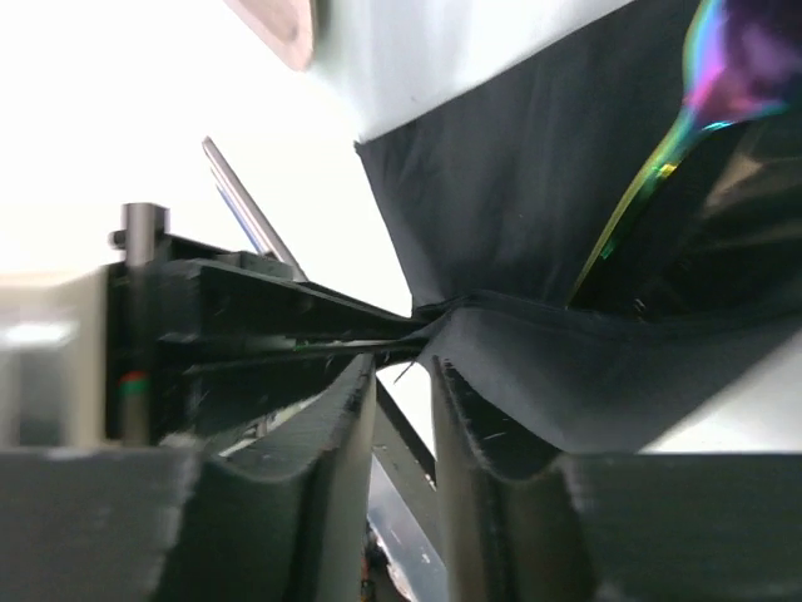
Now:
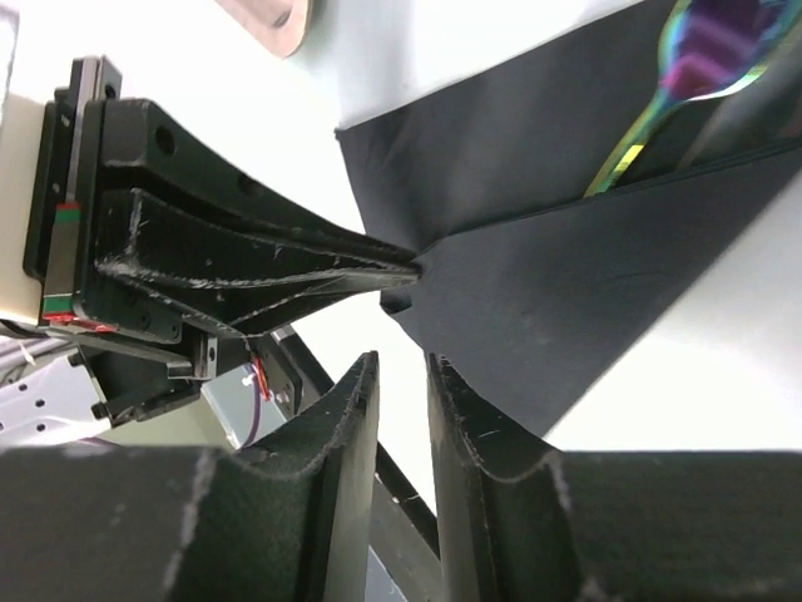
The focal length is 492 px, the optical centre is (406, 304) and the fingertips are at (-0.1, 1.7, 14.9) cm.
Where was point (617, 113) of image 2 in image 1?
[627, 140]
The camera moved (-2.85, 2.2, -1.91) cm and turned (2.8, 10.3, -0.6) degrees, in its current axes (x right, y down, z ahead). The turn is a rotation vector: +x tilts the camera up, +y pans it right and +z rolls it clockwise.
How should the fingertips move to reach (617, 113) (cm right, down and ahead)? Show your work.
In image 1: (627, 140)
Lens distortion: small
Without the rotation = (627, 140) rotated by (-2.8, -10.3, 0.6) degrees = (527, 177)
Shift in x = 527 - 617 = -90 px
Pixels from centre = 527 - 406 = 121 px
Depth = (focal length * move right - pixels from centre * move ahead) / shift = (492 * (-2.85) - 121 * (-1.91)) / (-90) = (-1402.2 - (-231.11)) / (-90) = -1171.09 / (-90) = 13.0 cm
Right of the camera = (x - centre x) * depth / focal length = (617 - 406) * 13.0 / 492 = 5.6 cm
Down from the camera = (y - centre y) * depth / focal length = (113 - 304) * 13.0 / 492 = -5.0 cm
Offset = (right, down, depth) - fingertips = (5.6, -5.0, 13.0) - (-0.1, 1.7, 14.9) = (5.7, -6.7, -1.9) cm
Between the fingers? no
